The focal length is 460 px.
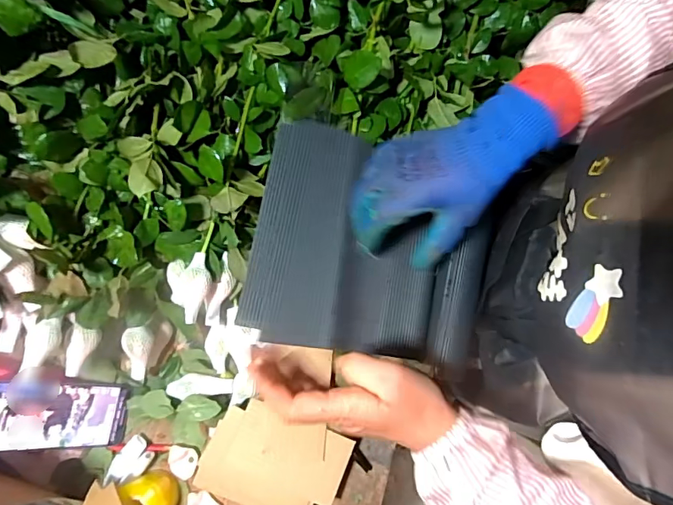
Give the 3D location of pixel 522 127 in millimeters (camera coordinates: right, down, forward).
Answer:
(150, -101, 358)

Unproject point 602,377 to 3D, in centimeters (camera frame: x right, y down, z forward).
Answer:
(16.3, 7.7, 26.8)

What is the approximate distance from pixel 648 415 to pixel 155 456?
56.1 cm

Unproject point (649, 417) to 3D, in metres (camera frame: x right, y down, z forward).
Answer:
(0.171, 0.090, 0.238)

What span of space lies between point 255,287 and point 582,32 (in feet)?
1.179

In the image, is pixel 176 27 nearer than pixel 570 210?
No

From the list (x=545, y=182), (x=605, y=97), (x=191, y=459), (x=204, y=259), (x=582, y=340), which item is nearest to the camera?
(x=582, y=340)

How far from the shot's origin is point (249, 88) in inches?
22.21

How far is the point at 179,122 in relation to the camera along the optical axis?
0.539m

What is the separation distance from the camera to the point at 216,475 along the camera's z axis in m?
0.556

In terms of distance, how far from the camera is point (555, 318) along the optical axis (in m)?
0.304

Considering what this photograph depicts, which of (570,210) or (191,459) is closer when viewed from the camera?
(570,210)

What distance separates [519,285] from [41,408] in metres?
0.554

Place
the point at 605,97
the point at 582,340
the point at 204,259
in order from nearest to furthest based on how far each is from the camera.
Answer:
the point at 582,340 < the point at 605,97 < the point at 204,259

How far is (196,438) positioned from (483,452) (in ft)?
1.321

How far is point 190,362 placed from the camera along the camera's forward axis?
0.619 m

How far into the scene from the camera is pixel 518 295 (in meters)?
0.453

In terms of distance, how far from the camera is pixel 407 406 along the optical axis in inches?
13.23

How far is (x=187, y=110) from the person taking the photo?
1.769ft

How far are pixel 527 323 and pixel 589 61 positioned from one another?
0.770ft

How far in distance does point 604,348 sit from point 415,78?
37.4 centimetres

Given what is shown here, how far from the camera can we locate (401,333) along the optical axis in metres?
0.481

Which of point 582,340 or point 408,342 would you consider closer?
point 582,340
